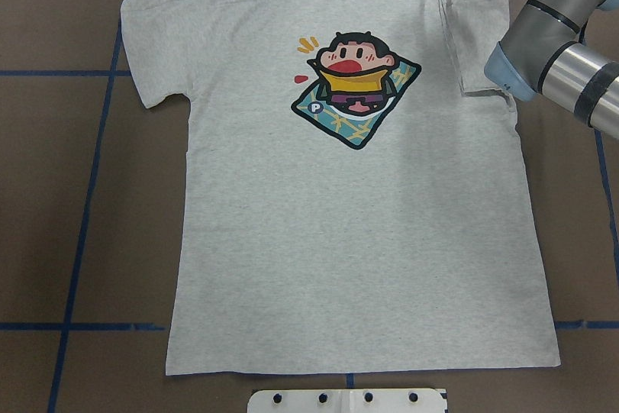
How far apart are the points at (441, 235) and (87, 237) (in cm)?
52.8
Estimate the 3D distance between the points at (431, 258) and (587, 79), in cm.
34.4
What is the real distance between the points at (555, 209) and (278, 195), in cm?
42.5
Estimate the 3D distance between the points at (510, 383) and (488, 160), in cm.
32.2
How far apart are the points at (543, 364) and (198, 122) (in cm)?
62.6
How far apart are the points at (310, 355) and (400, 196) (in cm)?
26.1
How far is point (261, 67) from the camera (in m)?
0.898
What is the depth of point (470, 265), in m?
0.787
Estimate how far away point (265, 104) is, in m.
0.871
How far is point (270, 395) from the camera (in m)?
0.711
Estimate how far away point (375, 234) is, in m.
0.800
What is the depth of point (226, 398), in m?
0.723
